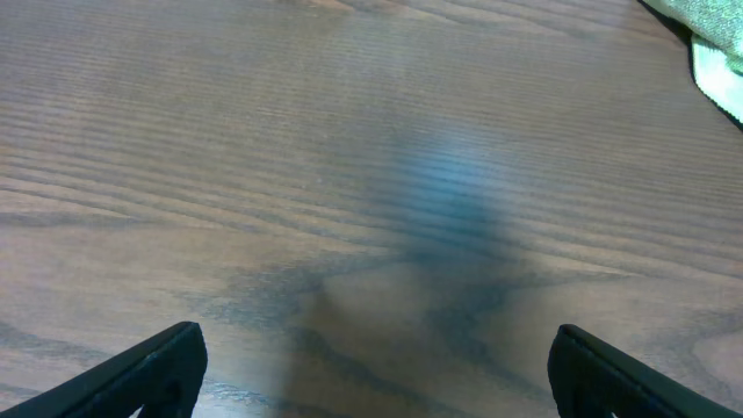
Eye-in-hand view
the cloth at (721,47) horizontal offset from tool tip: Right 0.242 m
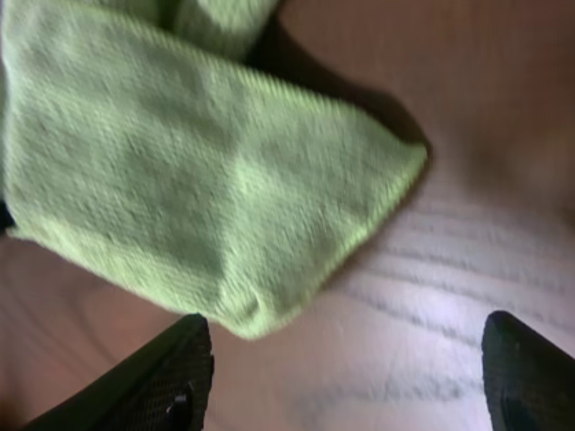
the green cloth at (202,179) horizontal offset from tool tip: Left 0.046 m
